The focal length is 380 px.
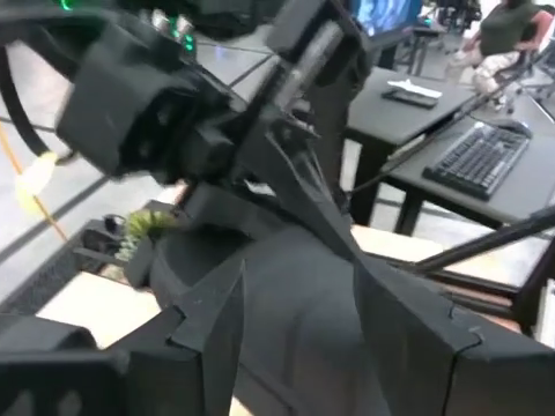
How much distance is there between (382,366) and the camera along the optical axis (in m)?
0.088

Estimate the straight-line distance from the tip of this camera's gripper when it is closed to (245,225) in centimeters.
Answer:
7.4

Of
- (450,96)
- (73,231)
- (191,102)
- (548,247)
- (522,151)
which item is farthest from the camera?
(73,231)

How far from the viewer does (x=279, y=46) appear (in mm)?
178

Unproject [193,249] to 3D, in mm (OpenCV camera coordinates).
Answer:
(-41, 20, 180)

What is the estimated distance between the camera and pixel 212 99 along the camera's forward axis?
6.92 inches

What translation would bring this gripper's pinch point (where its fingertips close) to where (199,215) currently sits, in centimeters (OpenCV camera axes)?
(-4.6, -1.6, 7.2)

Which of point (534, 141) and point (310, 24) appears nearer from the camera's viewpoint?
point (310, 24)

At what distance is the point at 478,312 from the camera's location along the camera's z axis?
67.0 cm

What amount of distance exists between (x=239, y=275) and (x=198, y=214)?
0.309 ft

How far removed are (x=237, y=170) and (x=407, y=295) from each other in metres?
0.117

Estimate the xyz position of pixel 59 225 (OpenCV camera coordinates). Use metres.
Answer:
(-1.231, 0.101, 2.072)

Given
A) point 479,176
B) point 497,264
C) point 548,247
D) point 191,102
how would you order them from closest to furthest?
point 191,102
point 548,247
point 497,264
point 479,176

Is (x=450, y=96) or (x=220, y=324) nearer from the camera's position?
(x=220, y=324)

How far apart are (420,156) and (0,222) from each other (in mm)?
2172

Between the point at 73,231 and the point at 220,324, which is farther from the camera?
the point at 73,231

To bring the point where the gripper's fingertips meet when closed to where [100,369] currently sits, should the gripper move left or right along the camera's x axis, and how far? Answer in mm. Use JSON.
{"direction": "left", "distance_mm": 25}

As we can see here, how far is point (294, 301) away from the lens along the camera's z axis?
13.9 cm

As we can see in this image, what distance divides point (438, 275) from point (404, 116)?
52.5 centimetres

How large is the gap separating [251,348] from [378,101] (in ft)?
3.687

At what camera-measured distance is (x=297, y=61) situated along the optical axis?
18.4 cm

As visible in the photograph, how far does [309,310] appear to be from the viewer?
13.4 cm

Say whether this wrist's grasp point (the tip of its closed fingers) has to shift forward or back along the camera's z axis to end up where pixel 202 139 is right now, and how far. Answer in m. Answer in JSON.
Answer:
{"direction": "forward", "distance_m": 0.062}

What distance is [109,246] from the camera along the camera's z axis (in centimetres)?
68.7

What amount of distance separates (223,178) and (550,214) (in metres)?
0.570

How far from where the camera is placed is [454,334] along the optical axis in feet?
0.208

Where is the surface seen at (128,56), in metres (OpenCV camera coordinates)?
(-0.062, -0.063, 0.154)
